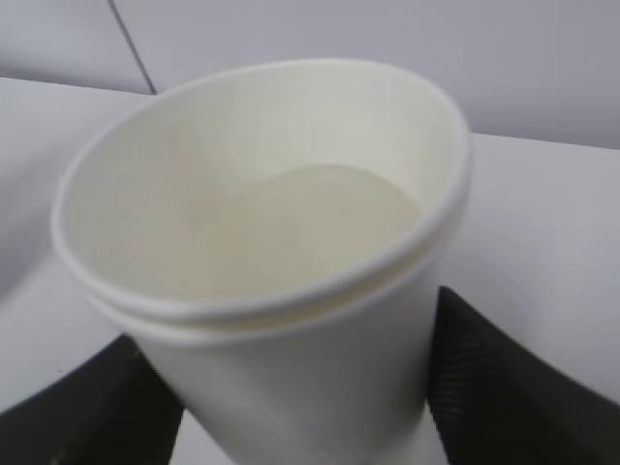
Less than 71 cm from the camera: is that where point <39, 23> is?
yes
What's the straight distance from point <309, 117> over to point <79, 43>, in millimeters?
Estimated: 408 mm.
